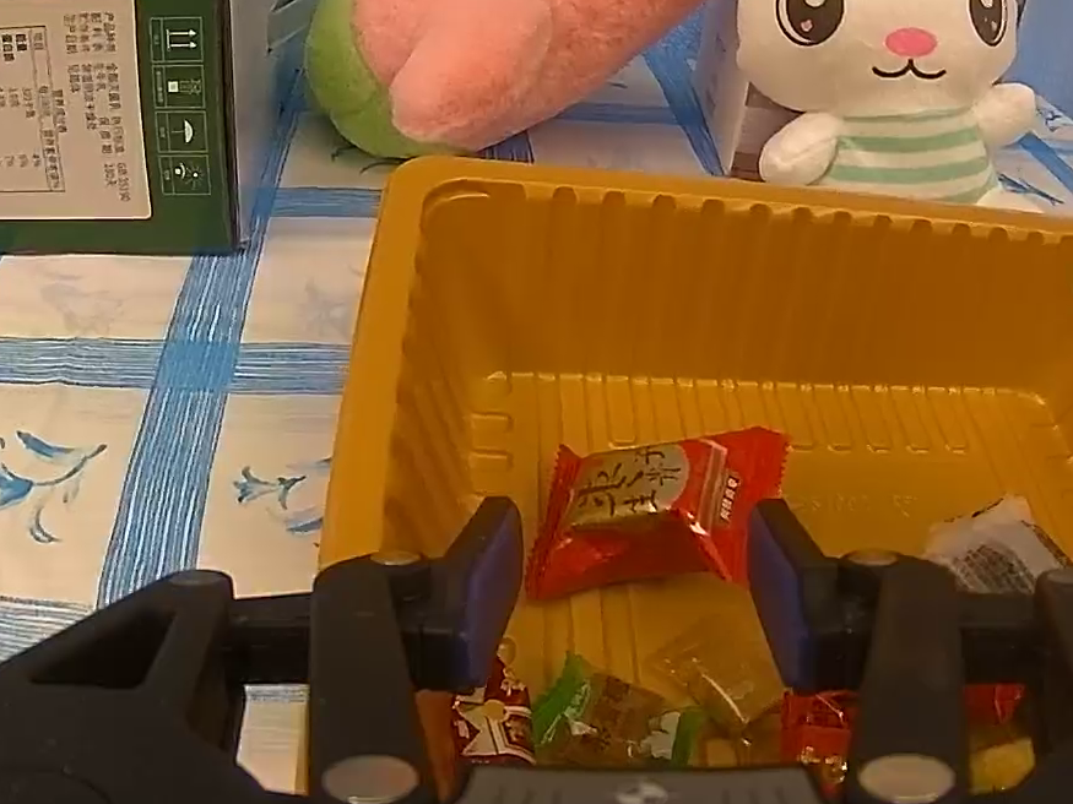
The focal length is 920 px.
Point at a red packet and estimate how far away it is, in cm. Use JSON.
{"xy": [639, 514], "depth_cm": 22.7}
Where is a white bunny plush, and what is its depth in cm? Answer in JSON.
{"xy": [878, 27], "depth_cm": 33.5}
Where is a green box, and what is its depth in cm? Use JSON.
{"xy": [60, 54], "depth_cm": 27.7}
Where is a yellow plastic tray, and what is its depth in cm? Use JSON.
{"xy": [932, 364], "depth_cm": 32.4}
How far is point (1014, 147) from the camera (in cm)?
56.1
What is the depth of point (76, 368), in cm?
27.4
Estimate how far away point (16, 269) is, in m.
0.307
